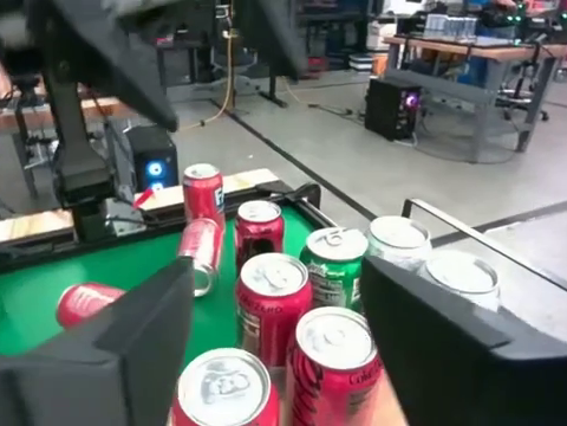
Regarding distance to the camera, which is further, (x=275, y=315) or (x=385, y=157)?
(x=385, y=157)

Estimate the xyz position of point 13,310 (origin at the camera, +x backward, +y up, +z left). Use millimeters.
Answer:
(-481, -131, 361)

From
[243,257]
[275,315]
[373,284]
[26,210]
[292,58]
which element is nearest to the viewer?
[373,284]

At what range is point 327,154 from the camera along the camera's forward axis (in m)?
3.24

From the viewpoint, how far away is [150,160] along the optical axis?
2.06 meters

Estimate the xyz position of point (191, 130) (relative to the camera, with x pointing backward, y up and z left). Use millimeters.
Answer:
(-3676, 800, 894)

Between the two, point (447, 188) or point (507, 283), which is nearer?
point (507, 283)

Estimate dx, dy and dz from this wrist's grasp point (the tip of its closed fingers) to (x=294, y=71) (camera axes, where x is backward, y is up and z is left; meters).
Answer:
(-0.092, 0.092, -0.005)

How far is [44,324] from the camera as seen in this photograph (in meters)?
0.46

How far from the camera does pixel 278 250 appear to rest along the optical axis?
498 millimetres

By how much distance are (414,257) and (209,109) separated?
4.14 m

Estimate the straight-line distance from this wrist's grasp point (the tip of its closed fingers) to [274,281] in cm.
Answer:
20.1

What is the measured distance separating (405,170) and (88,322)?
121.42 inches

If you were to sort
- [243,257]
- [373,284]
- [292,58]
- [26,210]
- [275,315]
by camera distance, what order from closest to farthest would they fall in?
1. [373,284]
2. [292,58]
3. [275,315]
4. [243,257]
5. [26,210]

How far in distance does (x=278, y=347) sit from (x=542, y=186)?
305.8 centimetres

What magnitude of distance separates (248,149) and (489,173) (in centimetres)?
185.3

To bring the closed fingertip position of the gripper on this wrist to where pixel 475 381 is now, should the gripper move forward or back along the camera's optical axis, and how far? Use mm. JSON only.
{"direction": "back", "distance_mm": 44}

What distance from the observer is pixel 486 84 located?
3.13 meters

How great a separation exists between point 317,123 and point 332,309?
381.3 cm

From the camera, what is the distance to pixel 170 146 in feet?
6.91

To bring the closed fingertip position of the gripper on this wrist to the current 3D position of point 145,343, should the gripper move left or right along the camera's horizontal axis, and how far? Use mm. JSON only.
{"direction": "left", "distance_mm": 24}

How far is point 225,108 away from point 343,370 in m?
4.22

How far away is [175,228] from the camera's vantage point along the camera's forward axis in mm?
657

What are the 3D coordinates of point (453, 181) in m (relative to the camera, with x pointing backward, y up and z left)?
(-2.849, 0.224, -1.200)

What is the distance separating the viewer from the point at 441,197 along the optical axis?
103.62 inches

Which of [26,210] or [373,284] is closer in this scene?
[373,284]

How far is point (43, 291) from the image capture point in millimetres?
514
